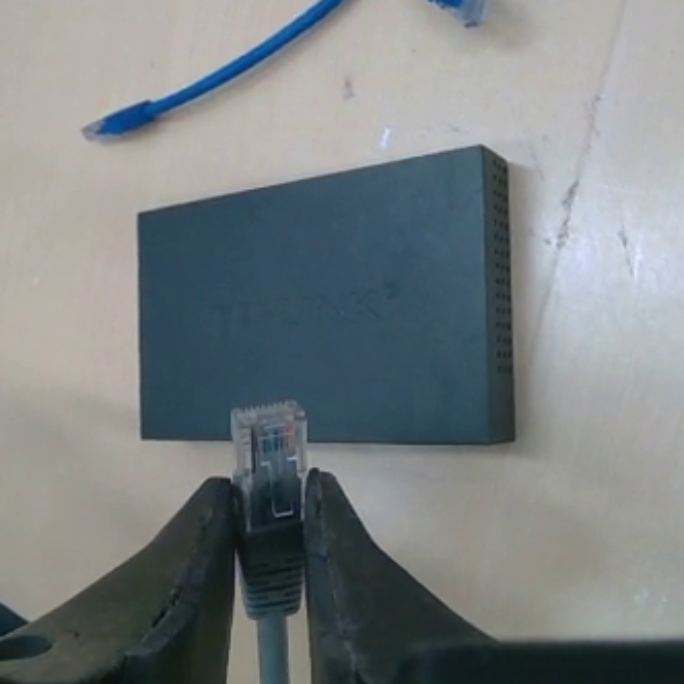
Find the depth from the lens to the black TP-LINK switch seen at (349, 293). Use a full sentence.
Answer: In this image, the depth of the black TP-LINK switch seen at (349, 293) is roughly 292 mm.
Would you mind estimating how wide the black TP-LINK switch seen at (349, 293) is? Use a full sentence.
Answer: The black TP-LINK switch seen at (349, 293) measures 96 mm across.
